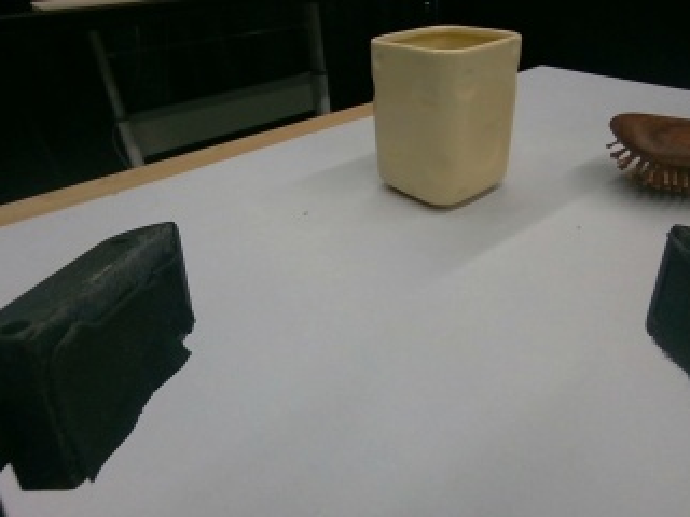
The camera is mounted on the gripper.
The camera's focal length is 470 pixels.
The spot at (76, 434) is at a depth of 6.6 centimeters.
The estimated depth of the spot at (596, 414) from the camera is 18.6 centimeters.
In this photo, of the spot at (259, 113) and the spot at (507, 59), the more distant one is the spot at (259, 113).
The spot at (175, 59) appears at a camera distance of 173.7 centimeters.
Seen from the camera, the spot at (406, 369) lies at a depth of 21.7 centimeters.
